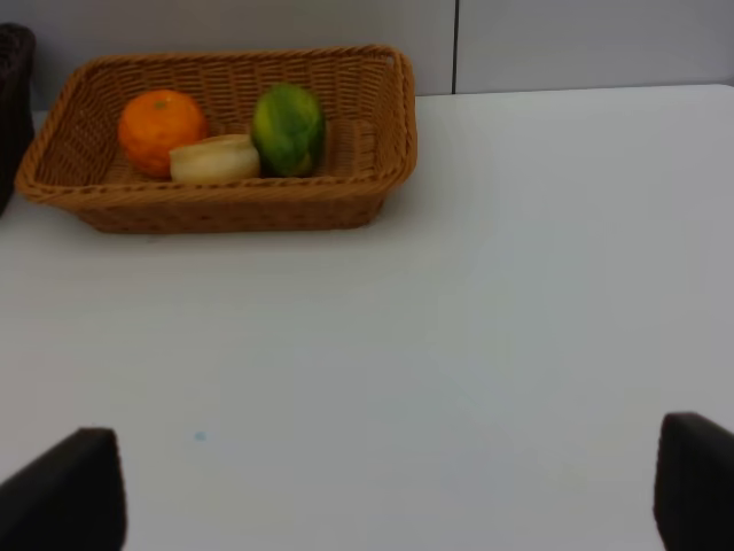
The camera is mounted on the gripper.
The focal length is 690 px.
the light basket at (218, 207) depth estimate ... 52.5 centimeters
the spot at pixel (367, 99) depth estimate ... 64.5 centimeters
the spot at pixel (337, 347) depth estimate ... 47.6 centimeters
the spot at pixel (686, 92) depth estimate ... 66.8 centimeters
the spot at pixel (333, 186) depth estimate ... 49.7 centimeters
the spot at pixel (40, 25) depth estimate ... 64.0 centimeters
